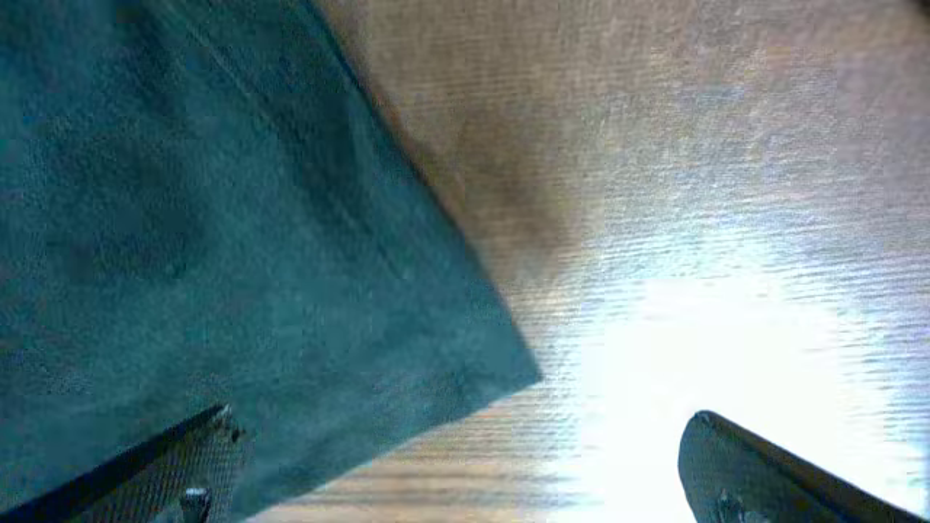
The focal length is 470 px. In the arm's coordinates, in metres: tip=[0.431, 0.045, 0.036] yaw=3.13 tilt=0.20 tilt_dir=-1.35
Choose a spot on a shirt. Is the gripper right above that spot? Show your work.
Shirt: at (189, 189)
Spot straight below the gripper: (467, 344)
Gap right in the picture ≈ -0.077 m
Gap up in the picture ≈ 0.044 m
Picture right, in the arm's axes = (cos(yaw), sin(yaw)) = (cos(3.13), sin(3.13)) = (-1.000, 0.012)
Picture up, in the arm's axes = (-sin(yaw), cos(yaw)) = (-0.012, -1.000)
Move = gap right × picture right + gap up × picture up = -0.077 × (-1.000, 0.012) + 0.044 × (-0.012, -1.000) = (0.076, -0.045) m
New position = tip + move = (0.431, 0.045) + (0.076, -0.045) = (0.507, 0.000) m
Length of the move = √(0.076² + (-0.045)²) = 0.088 m
Lined up (within 0.02 m)? 0.088 ≥ 0.02, so no
